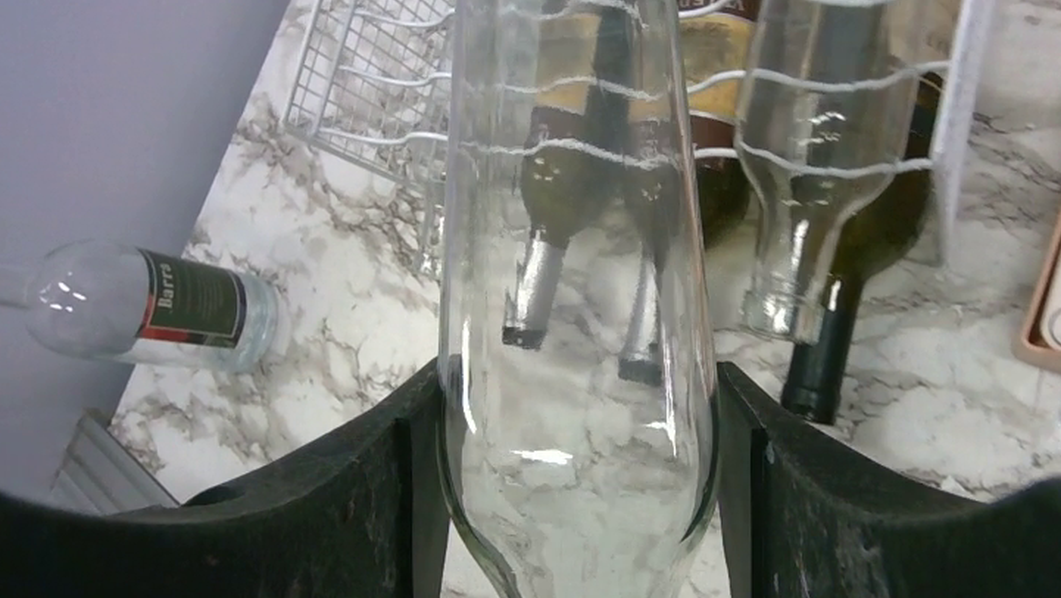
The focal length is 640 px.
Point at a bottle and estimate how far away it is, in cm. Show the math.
Location: (122, 304)
Opposite edges: (125, 361), (136, 248)
Span in pixels = sqrt((136 - 125)^2 + (361 - 248)^2) = 114 px
Physical span: about 8.8 cm
Distance from the camera = focal length * physical span / span in pixels = 640 * 8.8 / 114 = 49.4 cm
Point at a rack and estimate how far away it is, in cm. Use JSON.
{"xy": [370, 96], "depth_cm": 58.6}
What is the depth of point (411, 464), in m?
0.099
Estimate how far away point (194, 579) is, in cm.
5.0
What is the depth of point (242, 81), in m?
0.705
